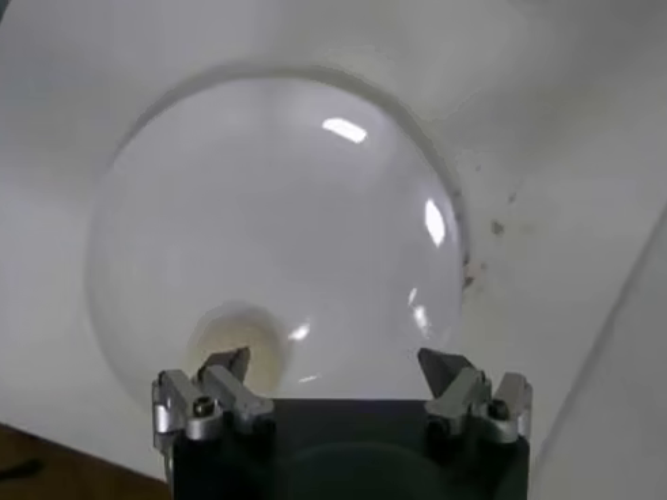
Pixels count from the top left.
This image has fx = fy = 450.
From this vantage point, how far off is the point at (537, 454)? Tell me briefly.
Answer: Its depth is about 460 mm.
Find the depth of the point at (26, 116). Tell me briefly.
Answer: Depth: 342 mm.
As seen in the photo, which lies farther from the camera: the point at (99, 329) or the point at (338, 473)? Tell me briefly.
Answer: The farther one is the point at (99, 329).
